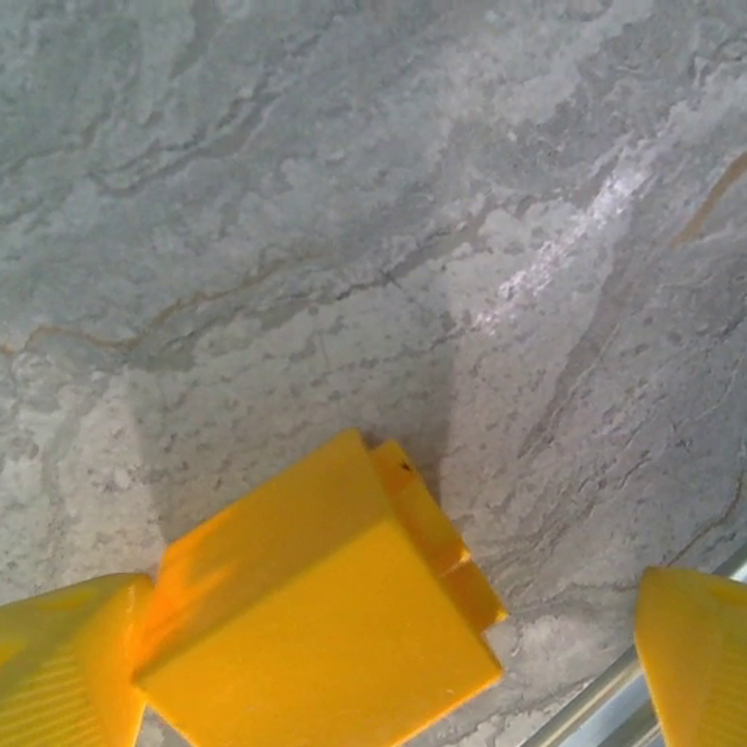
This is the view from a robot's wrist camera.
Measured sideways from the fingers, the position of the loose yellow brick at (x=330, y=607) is 8 millimetres left.
